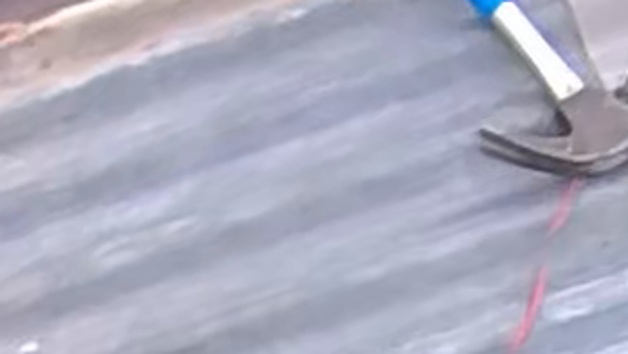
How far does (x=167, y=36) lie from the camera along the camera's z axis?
116.5 centimetres

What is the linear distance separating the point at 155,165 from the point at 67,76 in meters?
0.123

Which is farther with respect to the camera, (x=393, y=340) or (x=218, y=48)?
(x=218, y=48)

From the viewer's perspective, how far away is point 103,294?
3.516ft

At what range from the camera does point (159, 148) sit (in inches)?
43.85

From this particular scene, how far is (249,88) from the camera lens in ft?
3.655

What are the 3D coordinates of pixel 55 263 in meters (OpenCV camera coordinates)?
(-0.184, 0.062, 1.092)

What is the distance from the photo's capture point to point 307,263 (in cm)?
103.8

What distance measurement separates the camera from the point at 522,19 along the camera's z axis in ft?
3.402

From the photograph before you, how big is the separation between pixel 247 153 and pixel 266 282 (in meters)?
0.108

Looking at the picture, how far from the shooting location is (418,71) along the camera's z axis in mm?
1076

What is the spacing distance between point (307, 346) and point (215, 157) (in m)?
0.174

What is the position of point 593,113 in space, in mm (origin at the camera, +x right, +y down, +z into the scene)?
(185, -42, 997)

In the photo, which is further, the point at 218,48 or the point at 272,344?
the point at 218,48

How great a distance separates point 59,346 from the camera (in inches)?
41.89

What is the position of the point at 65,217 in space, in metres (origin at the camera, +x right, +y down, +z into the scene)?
(-0.178, 0.029, 1.102)

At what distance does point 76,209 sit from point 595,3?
1.312ft

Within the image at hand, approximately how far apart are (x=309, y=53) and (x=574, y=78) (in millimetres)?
207

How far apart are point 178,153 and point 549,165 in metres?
0.281

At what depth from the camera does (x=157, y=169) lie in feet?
3.636
